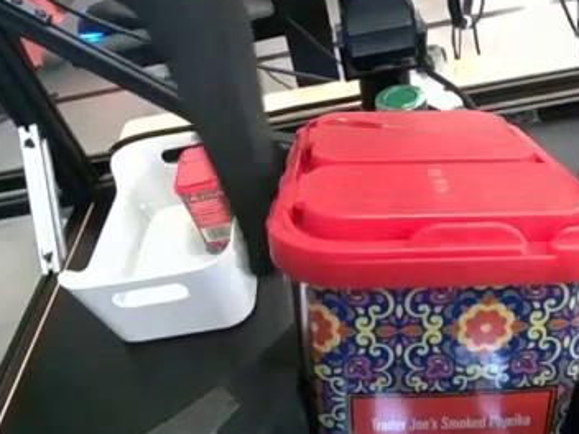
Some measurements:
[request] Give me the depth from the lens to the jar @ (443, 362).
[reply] 7.0 cm.
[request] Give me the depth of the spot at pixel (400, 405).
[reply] 7.3 cm.
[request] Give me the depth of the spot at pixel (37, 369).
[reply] 47.8 cm.
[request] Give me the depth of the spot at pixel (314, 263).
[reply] 6.7 cm.
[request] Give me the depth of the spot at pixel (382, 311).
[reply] 6.8 cm.
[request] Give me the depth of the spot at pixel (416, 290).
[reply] 6.6 cm.
